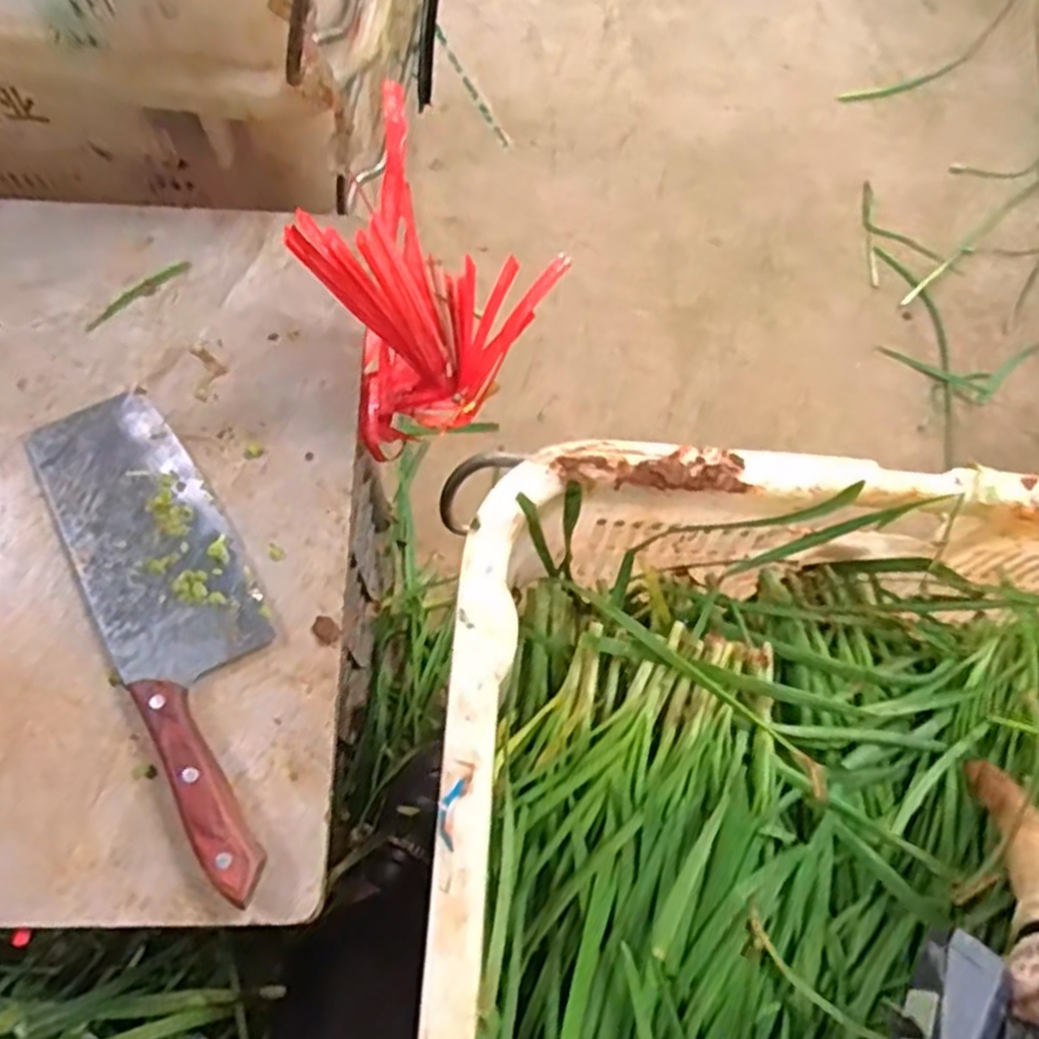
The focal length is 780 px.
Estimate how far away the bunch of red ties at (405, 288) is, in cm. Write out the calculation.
Endpoints: (295, 211), (483, 404)
Physical size ≈ 15.3 cm
Apparent size = sqrt((483 - 295)^2 + (404 - 211)^2) = 269 px
Depth = focal length * physical size / apparent size = 780 * 15.3 / 269 = 44.4 cm
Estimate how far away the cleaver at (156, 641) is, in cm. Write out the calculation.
Endpoints: (38, 429), (246, 905)
Physical size ≈ 27.5 cm
Apparent size = sqrt((246 - 38)^2 + (905 - 429)^2) = 519 px
Depth = focal length * physical size / apparent size = 780 * 27.5 / 519 = 41.3 cm
